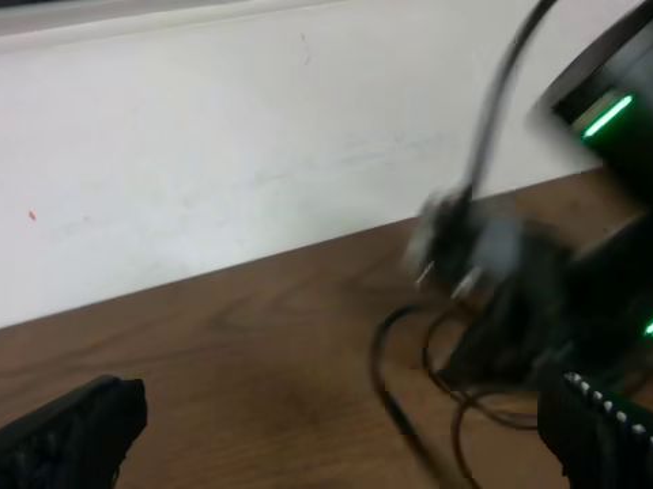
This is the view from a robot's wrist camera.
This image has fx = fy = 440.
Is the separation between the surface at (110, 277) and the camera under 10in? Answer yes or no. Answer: no
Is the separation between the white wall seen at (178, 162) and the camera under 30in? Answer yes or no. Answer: yes
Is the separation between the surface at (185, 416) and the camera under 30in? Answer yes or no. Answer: yes
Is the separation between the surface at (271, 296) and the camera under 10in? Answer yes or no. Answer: no
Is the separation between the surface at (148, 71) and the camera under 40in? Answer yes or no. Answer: yes
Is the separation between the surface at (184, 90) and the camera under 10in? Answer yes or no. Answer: no
